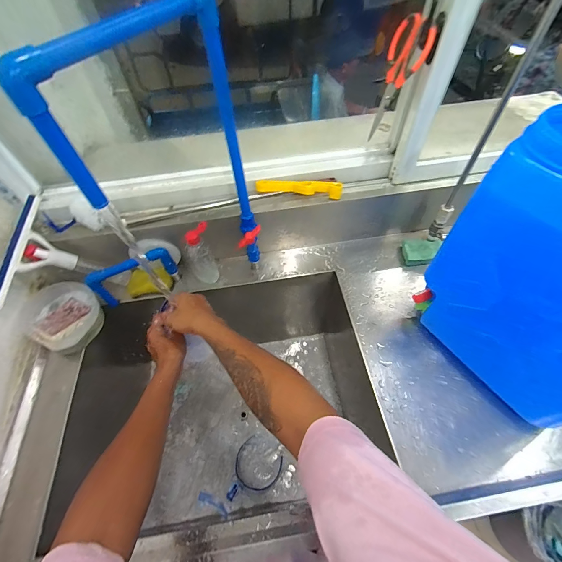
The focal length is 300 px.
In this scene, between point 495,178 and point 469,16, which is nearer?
point 495,178

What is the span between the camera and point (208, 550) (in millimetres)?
460

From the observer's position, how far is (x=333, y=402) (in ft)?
3.104

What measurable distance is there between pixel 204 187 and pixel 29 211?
373 mm

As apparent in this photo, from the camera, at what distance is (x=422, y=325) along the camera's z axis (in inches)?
25.70

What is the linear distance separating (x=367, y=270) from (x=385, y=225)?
142 mm

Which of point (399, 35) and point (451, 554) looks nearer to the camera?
point (451, 554)

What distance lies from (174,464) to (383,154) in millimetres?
1016

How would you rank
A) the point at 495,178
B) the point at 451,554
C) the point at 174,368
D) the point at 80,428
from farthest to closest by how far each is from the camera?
the point at 80,428 > the point at 174,368 > the point at 495,178 > the point at 451,554

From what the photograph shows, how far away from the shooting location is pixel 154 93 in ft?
7.847

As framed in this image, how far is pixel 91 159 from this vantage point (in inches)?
33.99

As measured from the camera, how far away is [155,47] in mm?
2245

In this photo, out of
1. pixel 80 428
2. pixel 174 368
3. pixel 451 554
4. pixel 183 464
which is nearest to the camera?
pixel 451 554

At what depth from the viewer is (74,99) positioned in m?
0.836

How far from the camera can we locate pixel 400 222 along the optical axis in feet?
2.638

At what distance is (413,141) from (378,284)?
32.9cm

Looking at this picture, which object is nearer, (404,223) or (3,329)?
(3,329)

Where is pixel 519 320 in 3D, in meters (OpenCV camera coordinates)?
(0.358, 0.059, 0.453)

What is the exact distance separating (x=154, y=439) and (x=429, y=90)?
76.2 cm

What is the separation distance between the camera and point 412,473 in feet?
1.687

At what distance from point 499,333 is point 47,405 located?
2.763 ft

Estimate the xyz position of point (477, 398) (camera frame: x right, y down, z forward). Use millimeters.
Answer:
(379, 226, 582)

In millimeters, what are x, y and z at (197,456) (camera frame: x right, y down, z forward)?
(-238, 501, 860)
